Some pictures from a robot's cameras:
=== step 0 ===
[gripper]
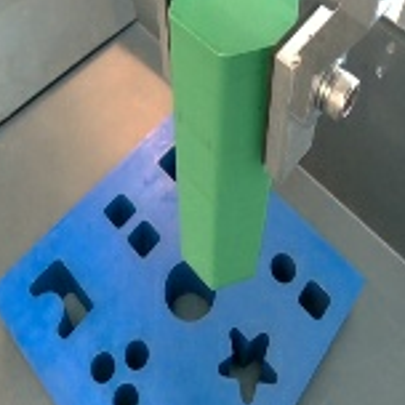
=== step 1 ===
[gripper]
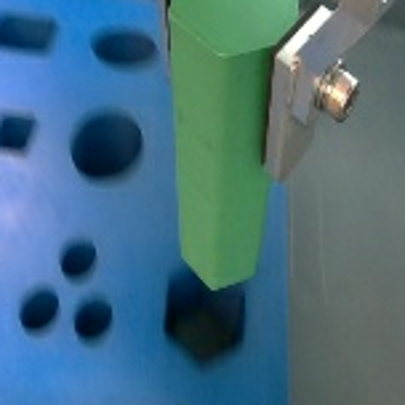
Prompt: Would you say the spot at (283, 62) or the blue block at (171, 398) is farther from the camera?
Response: the blue block at (171, 398)

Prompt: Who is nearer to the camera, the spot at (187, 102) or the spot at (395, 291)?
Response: the spot at (187, 102)

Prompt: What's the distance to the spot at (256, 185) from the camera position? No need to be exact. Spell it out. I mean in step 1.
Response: one hundred forty-two millimetres

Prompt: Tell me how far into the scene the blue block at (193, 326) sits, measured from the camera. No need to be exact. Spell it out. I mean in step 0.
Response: three hundred thirty-six millimetres

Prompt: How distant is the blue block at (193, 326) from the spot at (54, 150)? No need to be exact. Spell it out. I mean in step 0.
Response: two hundred forty-two millimetres

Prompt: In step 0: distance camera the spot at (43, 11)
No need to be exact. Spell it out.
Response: four hundred eighty-eight millimetres

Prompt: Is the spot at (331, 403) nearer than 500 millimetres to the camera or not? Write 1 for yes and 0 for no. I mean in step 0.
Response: 1

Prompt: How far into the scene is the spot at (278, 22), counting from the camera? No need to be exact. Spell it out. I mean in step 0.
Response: one hundred fourteen millimetres

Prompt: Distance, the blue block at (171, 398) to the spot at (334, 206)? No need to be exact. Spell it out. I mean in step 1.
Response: one hundred seventy millimetres

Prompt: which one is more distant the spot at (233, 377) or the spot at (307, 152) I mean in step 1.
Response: the spot at (307, 152)

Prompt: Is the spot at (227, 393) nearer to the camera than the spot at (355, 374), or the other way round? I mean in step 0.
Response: the spot at (227, 393)

